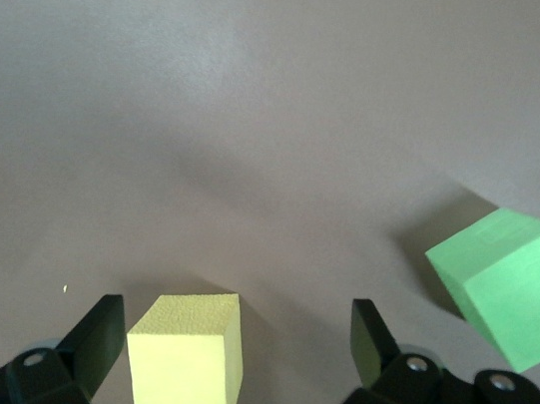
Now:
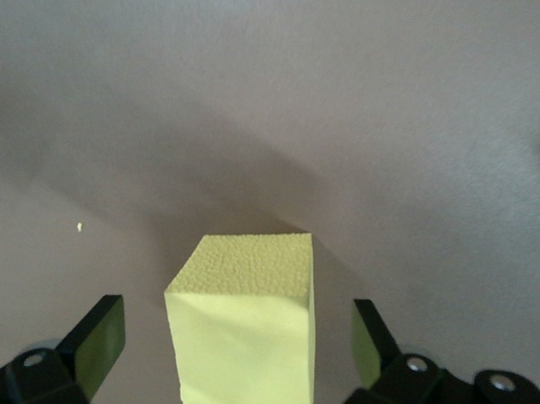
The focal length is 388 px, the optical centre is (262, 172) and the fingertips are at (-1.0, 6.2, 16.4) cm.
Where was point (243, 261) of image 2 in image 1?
[185, 313]
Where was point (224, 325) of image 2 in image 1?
[167, 358]
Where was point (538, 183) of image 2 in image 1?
[389, 258]
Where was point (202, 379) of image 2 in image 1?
[151, 401]
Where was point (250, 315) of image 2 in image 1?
[186, 350]
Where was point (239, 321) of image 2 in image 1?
[178, 355]
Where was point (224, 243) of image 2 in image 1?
[174, 301]
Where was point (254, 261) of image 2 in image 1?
[193, 313]
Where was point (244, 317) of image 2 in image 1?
[181, 352]
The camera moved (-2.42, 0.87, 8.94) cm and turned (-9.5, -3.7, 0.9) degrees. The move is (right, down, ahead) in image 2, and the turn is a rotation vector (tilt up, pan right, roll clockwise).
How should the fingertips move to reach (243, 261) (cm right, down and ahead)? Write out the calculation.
Match in image 1: (185, 313)
Lens distortion: small
Corrected for the turn = (185, 313) rotated by (9.5, 3.7, -0.9) degrees = (215, 244)
Parallax in x = 215 - 243 = -28 px
Pixels from centre = 215 - 262 = -47 px
Depth = (focal length × move right - pixels from centre × move ahead) / parallax = (388 × (-2.42) - (-47) × 8.94) / (-28) = (-938.96 - (-420.18)) / (-28) = -518.78 / (-28) = 18.5 cm
Right of the camera = (x - centre x) × depth / focal length = (243 - 262) × 18.5 / 388 = -0.9 cm
Down from the camera = (y - centre y) × depth / focal length = (261 - 172) × 18.5 / 388 = 4.2 cm
From the fingertips = (right, down, depth) - fingertips = (-0.9, 4.2, 18.5) - (-1.0, 6.2, 16.4) = (0.1, -2.0, 2.1) cm
Between the fingers? no
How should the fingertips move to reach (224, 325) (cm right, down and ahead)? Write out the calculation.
Match in image 1: (167, 358)
Lens distortion: small
Corrected for the turn = (167, 358) rotated by (9.5, 3.7, -0.9) degrees = (200, 283)
Parallax in y = 283 - 325 = -42 px
Pixels from centre = 283 - 172 = 111 px
Depth = (focal length × move down - pixels from centre × move ahead) / parallax = (388 × 0.87 - 111 × 8.94) / (-42) = (337.56 - 992.34) / (-42) = -654.78 / (-42) = 15.6 cm
Right of the camera = (x - centre x) × depth / focal length = (224 - 262) × 15.6 / 388 = -1.5 cm
Down from the camera = (y - centre y) × depth / focal length = (325 - 172) × 15.6 / 388 = 6.2 cm
From the fingertips = (right, down, depth) - fingertips = (-1.5, 6.2, 15.6) - (-1.0, 6.2, 16.4) = (-0.5, 0.0, -0.8) cm
Between the fingers? yes
